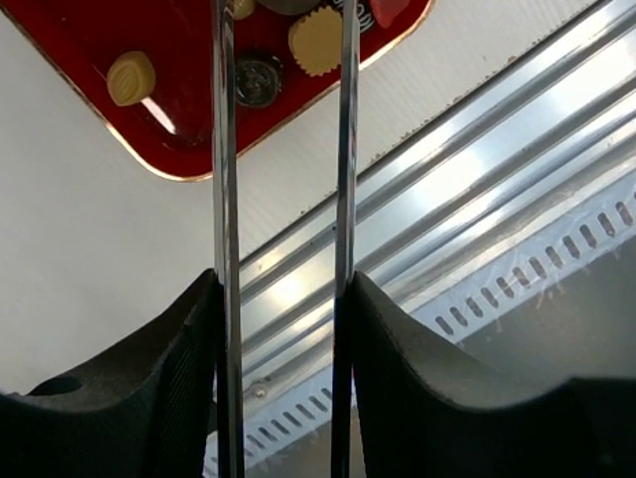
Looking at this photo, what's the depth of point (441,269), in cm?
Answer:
32.3 cm
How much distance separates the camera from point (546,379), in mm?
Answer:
368 mm
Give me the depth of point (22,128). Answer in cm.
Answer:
26.8 cm
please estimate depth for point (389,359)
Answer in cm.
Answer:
8.9 cm
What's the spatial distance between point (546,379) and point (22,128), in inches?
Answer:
13.9 in
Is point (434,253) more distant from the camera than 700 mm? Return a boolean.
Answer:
False
